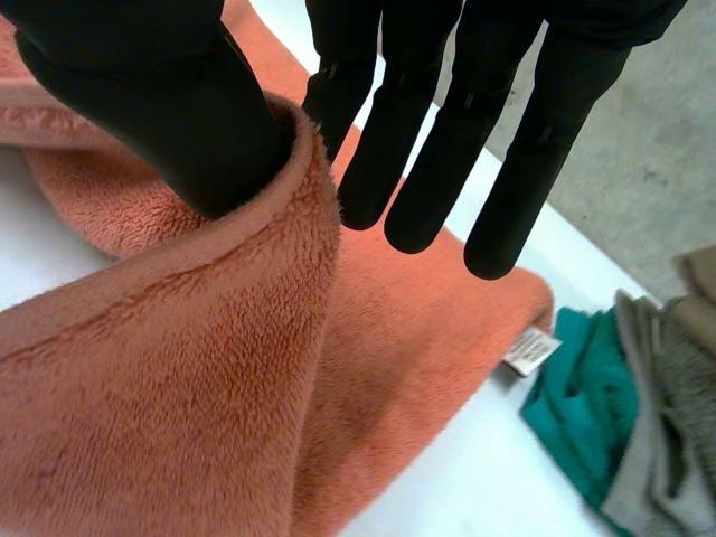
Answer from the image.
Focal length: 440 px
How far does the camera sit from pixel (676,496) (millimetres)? 209 mm from the camera.
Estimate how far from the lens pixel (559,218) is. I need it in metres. Maybe 0.595 m.
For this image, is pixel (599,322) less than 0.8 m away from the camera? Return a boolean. true
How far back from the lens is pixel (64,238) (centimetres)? Around 19.3 cm.
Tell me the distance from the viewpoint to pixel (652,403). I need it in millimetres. About 247 mm from the camera.
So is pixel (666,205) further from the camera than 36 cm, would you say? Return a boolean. true
